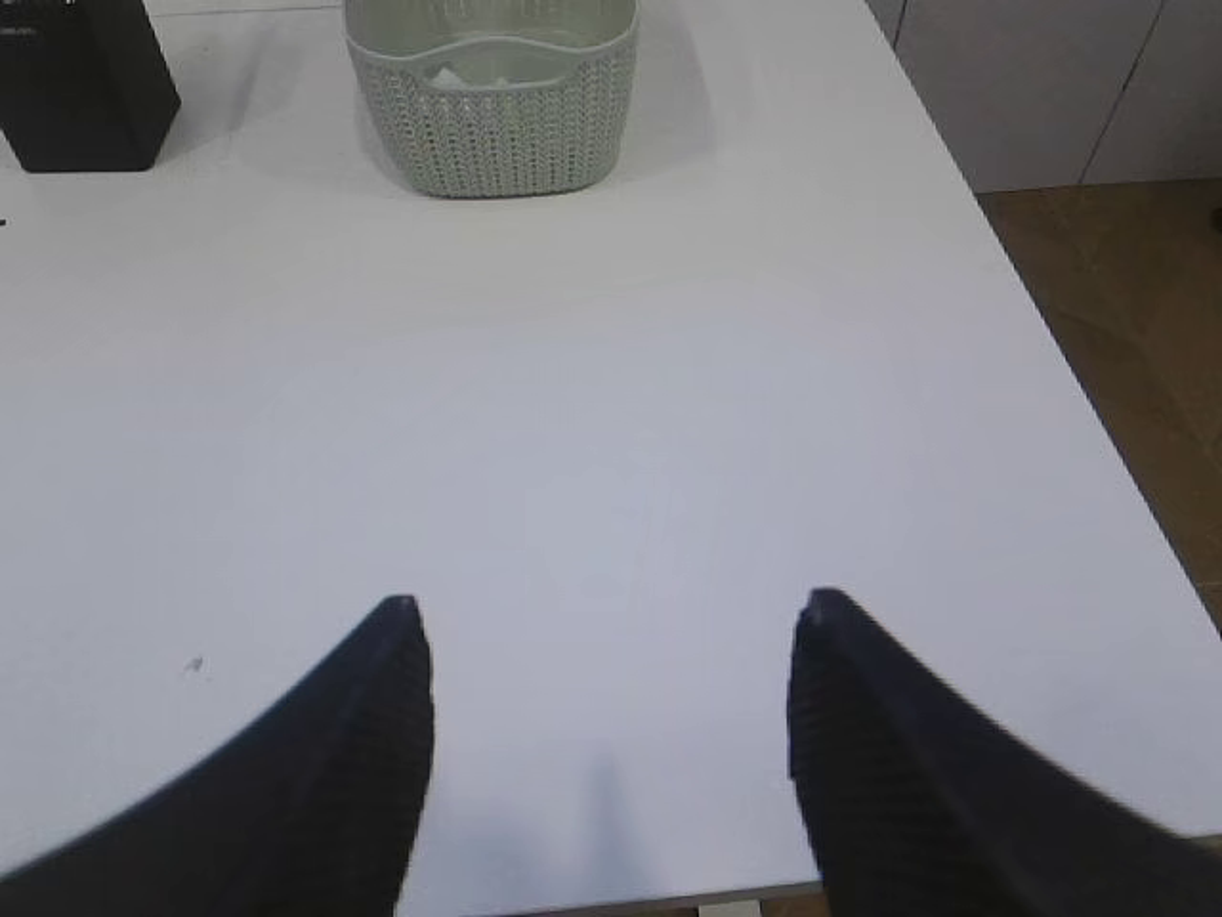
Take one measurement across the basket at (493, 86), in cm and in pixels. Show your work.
Actual size ~ 13.8 cm
Opposite edges: (363, 99), (631, 99)
Apparent size = 631 - 363 = 268 px
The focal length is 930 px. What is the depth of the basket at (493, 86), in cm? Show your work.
Depth = focal length * actual size / apparent size = 930 * 13.8 / 268 = 47.9 cm
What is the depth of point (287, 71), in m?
0.611
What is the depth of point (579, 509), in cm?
39.8
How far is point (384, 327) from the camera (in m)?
0.465
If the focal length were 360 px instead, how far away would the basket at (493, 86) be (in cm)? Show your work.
Depth = focal length * actual size / apparent size = 360 * 13.8 / 268 = 18.5 cm
